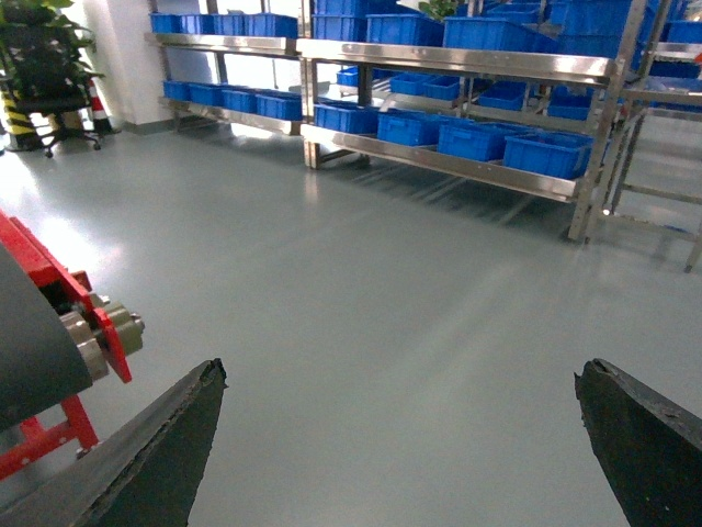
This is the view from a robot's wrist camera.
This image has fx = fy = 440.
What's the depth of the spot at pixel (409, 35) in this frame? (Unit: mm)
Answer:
2367 mm
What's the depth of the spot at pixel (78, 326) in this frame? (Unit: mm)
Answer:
484 mm
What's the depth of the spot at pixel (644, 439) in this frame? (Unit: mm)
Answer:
81 mm
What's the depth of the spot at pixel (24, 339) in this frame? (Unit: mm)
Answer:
455 mm
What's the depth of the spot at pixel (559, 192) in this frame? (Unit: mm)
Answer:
2172 mm
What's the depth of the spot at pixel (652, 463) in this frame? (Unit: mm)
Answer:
79 mm
